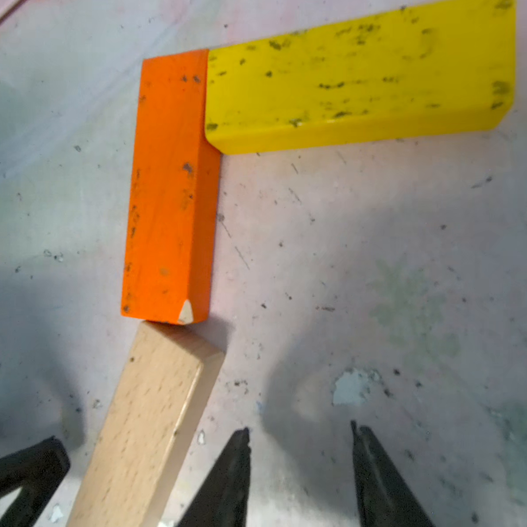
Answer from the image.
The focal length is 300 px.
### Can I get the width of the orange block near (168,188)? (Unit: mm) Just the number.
31

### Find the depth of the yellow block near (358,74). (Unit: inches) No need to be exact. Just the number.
3

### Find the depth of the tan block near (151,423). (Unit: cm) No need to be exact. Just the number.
11

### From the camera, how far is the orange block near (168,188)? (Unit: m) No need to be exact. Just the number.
0.10

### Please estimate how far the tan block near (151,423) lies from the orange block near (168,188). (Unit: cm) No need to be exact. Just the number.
8

